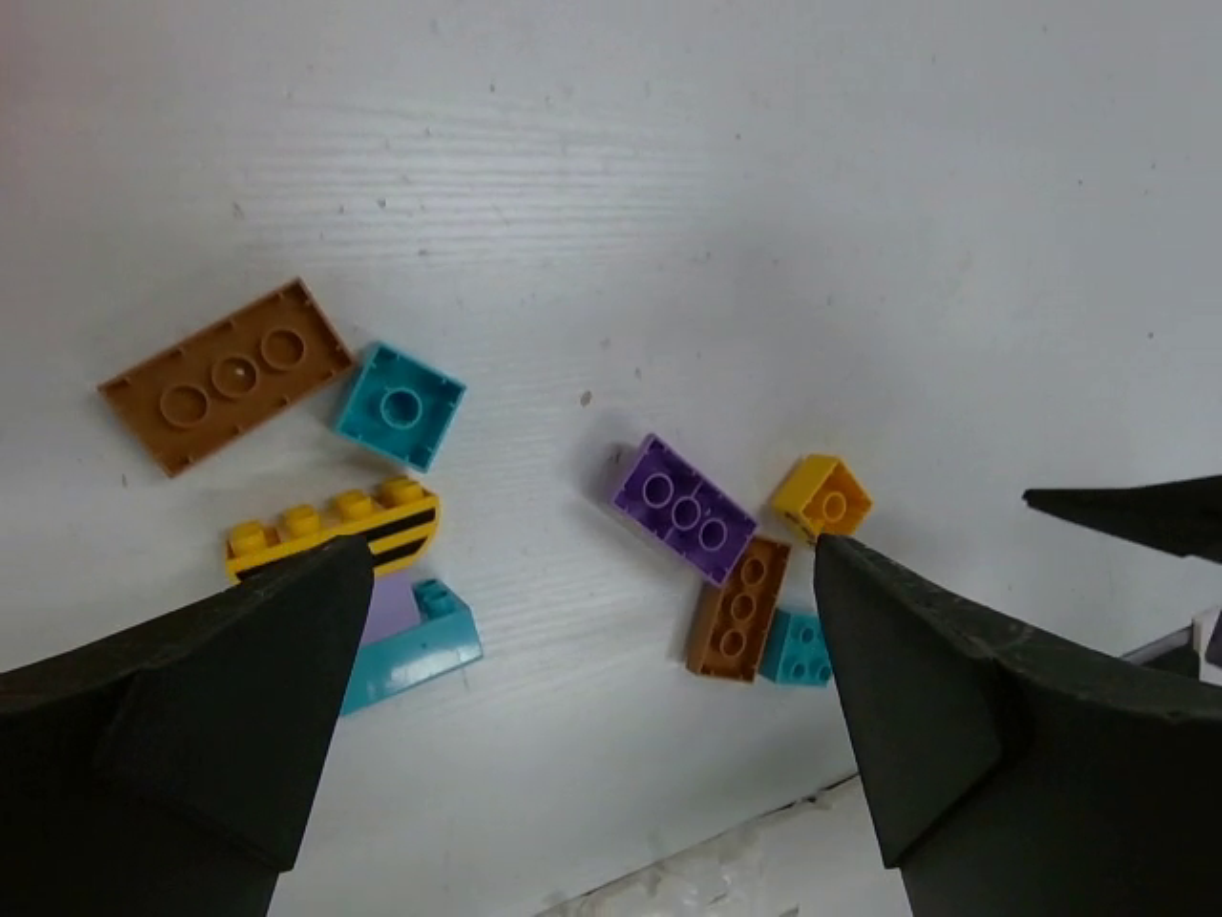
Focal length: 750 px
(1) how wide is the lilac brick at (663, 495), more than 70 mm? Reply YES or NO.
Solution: NO
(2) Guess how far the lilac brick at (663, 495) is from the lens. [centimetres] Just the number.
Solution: 28
